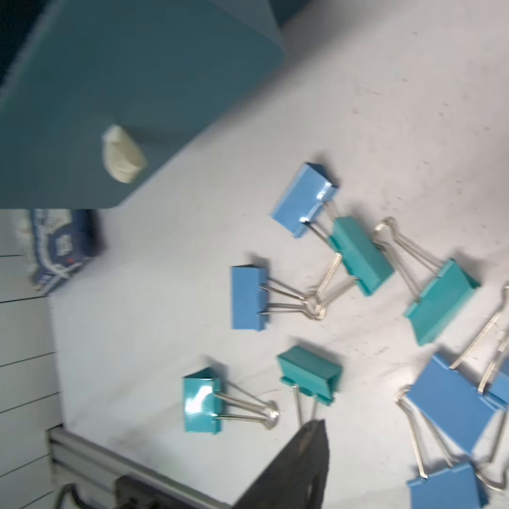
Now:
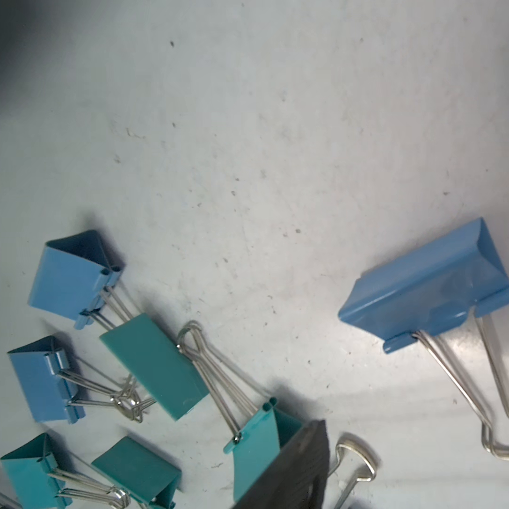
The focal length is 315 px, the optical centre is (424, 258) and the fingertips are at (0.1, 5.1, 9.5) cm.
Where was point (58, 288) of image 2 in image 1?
[297, 200]
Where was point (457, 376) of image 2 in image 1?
out of view
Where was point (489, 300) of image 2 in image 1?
out of view
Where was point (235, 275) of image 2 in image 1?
[431, 172]
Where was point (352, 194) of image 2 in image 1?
out of view
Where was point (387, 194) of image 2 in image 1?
out of view
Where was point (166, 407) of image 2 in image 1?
[361, 285]
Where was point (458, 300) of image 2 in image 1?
out of view
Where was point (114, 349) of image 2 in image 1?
[329, 241]
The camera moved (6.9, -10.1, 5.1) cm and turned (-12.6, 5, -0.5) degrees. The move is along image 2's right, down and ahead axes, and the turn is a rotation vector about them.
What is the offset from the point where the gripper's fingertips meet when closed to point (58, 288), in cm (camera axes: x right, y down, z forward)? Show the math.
Match in image 1: (297, 200)
Lens distortion: small
Without the rotation = (297, 200) rotated by (12.6, -5, 0.5) degrees = (254, 118)
Shift in x = 254 - 58 = 196 px
Pixels from centre = 254 - 424 = -170 px
Depth = (focal length * move right - pixels from centre * move ahead) / shift = (315 * 6.9 - (-170) * 5.1) / 196 = (2173.5 - (-867)) / 196 = 3040.5 / 196 = 15.5 cm
Right of the camera = (x - centre x) * depth / focal length = (58 - 424) * 15.5 / 315 = -18.0 cm
Down from the camera = (y - centre y) * depth / focal length = (288 - 258) * 15.5 / 315 = 1.5 cm
Offset = (right, down, depth) - fingertips = (-18.0, 1.5, 15.5) - (0.1, 5.1, 9.5) = (-18.1, -3.6, 6.0) cm
Would closing now pinch that exact spot? no
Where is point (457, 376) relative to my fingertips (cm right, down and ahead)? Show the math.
Match in image 1: out of view, so can't triangulate
Estimated depth ≈ 11.3 cm
Right of the camera ≈ 1.2 cm
Down from the camera ≈ 4.0 cm
Offset = (right, down, depth) - fingertips = (1.2, 4.0, 11.3) - (0.1, 5.1, 9.5) = (1.1, -1.1, 1.8) cm
Would closing now pinch that exact spot? no
